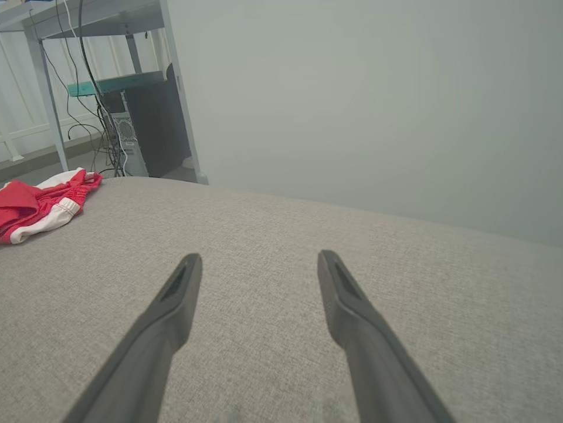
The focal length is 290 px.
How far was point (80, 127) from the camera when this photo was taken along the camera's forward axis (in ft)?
5.00

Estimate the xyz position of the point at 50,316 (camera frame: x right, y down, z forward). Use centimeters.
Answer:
(-17.9, 8.1, 20.6)

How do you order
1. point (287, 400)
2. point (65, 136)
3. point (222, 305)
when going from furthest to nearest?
point (65, 136), point (222, 305), point (287, 400)

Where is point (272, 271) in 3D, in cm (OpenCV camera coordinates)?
(-0.7, 4.9, 23.9)

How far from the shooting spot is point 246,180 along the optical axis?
743mm

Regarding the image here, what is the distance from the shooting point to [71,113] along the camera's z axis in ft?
4.75

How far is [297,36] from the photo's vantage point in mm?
532

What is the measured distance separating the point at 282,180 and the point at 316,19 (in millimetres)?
329

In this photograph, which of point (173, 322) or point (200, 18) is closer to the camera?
point (173, 322)

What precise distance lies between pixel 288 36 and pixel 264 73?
8.2cm

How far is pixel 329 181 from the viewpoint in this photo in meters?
0.65

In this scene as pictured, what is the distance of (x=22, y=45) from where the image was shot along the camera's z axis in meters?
1.34

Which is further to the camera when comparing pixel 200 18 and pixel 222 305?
pixel 200 18

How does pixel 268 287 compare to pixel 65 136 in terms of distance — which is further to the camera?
pixel 65 136

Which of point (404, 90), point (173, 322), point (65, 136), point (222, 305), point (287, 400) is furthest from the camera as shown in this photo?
point (65, 136)

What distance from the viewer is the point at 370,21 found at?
47.9cm

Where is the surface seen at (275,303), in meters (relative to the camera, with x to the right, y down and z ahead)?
(-0.005, 0.066, 0.208)

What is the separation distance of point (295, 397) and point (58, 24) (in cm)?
118.1

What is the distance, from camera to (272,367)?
0.542ft

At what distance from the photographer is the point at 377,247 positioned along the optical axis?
267 mm

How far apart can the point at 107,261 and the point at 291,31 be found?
499 millimetres

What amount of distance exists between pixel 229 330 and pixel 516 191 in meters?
0.55

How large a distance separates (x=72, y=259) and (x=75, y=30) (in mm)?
913
